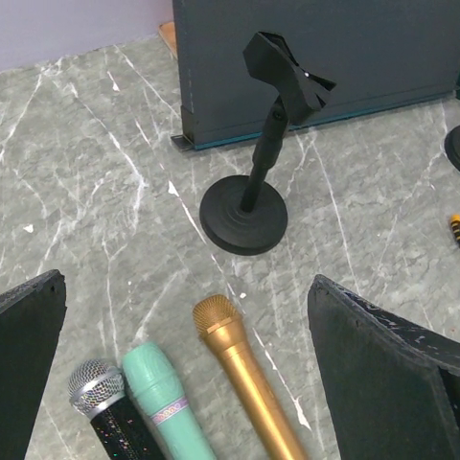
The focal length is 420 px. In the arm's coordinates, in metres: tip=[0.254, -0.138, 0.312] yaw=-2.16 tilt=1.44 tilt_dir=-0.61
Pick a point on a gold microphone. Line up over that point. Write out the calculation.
Gold microphone: at (217, 316)
Where the gripper would land: (161, 403)
Offset right in the image ≈ 0.050 m
Offset up in the image ≈ 0.080 m
Image right, in the arm's axes = (cos(yaw), sin(yaw)) = (cos(-2.16), sin(-2.16)) = (-0.556, -0.831)
Image up, in the arm's axes = (-sin(yaw), cos(yaw)) = (0.831, -0.556)
Move = offset right * image right + offset up * image up = 0.050 * (-0.556, -0.831) + 0.080 * (0.831, -0.556) = (0.039, -0.086) m
Target = tip + move = (0.254, -0.138) + (0.039, -0.086) = (0.293, -0.224) m
Length of the move = sqrt(0.039^2 + (-0.086)^2) = 0.094 m
Already lined up (within 0.02 m)? 0.094 >= 0.02, so no
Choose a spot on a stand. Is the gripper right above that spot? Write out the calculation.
Stand: at (241, 211)
Where the gripper would land: (161, 403)
Offset right in the image ≈ 0.084 m
Offset up in the image ≈ 0.222 m
Image right, in the arm's axes = (cos(yaw), sin(yaw)) = (cos(-2.16), sin(-2.16)) = (-0.556, -0.831)
Image up, in the arm's axes = (-sin(yaw), cos(yaw)) = (0.831, -0.556)
Move = offset right * image right + offset up * image up = 0.084 * (-0.556, -0.831) + 0.222 * (0.831, -0.556) = (0.138, -0.193) m
Target = tip + move = (0.254, -0.138) + (0.138, -0.193) = (0.392, -0.331) m
Length of the move = sqrt(0.138^2 + (-0.193)^2) = 0.237 m
Lined up (within 0.02 m)? 0.237 >= 0.02, so no
